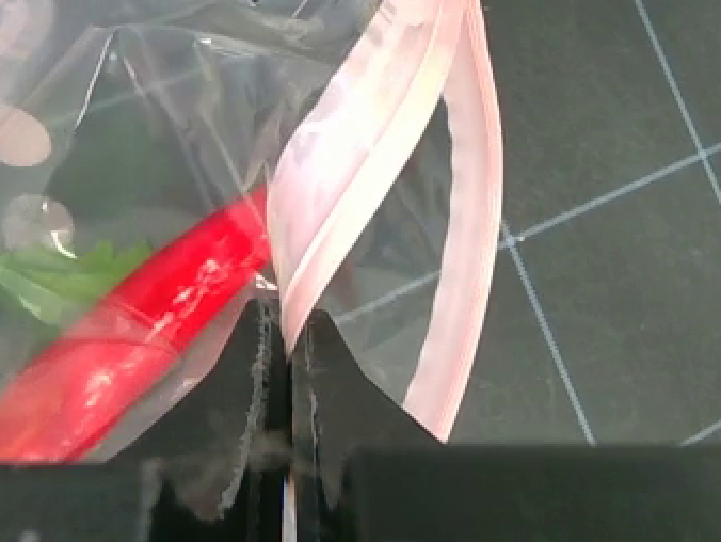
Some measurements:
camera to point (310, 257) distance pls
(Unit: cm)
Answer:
12.7 cm
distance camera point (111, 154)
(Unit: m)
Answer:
0.304 m
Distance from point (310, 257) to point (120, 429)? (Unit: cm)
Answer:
15.9 cm
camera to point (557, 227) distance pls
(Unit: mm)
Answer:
352 mm
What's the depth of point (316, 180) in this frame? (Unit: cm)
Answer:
13.5 cm
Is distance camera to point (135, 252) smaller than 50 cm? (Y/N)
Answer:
Y
